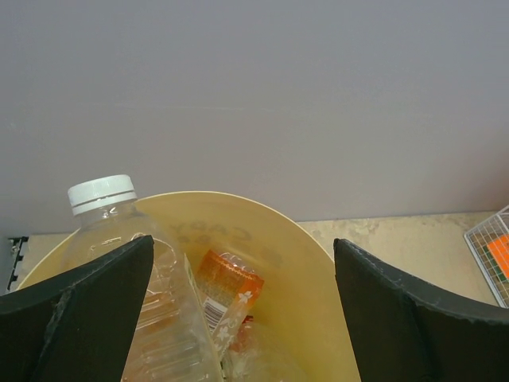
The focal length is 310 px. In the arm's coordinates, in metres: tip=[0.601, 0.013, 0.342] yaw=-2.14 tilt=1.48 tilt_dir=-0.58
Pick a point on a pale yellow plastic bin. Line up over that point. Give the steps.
Pale yellow plastic bin: at (297, 304)
Where the gripper would land: (222, 325)
Offset right in the image ≈ 0.068 m
Offset up in the image ≈ 0.021 m
Image right, in the arm's axes = (cos(yaw), sin(yaw)) = (cos(-2.14), sin(-2.14)) = (-0.539, -0.842)
Image up, in the arm's axes = (-sin(yaw), cos(yaw)) = (0.842, -0.539)
Move = offset right × image right + offset up × image up = 0.068 × (-0.539, -0.842) + 0.021 × (0.842, -0.539) = (-0.019, -0.069) m
Goal = tip + move = (0.601, 0.013) + (-0.019, -0.069) = (0.582, -0.056) m
Length of the move = √((-0.019)² + (-0.069)²) = 0.072 m
Already lined up (within 0.02 m)? 0.072 ≥ 0.02, so no
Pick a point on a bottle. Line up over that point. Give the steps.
Bottle: at (172, 346)
Where the gripper would land: (222, 325)
Offset right in the image ≈ -0.034 m
Offset up in the image ≈ -0.032 m
Image right, in the arm's axes = (cos(yaw), sin(yaw)) = (cos(-2.14), sin(-2.14)) = (-0.539, -0.842)
Image up, in the arm's axes = (-sin(yaw), cos(yaw)) = (0.842, -0.539)
Move = offset right × image right + offset up × image up = -0.034 × (-0.539, -0.842) + (-0.032) × (0.842, -0.539) = (-0.009, 0.046) m
Goal = tip + move = (0.601, 0.013) + (-0.009, 0.046) = (0.592, 0.059) m
Length of the move = √((-0.009)² + 0.046²) = 0.047 m
Already lined up (within 0.02 m)? 0.047 ≥ 0.02, so no
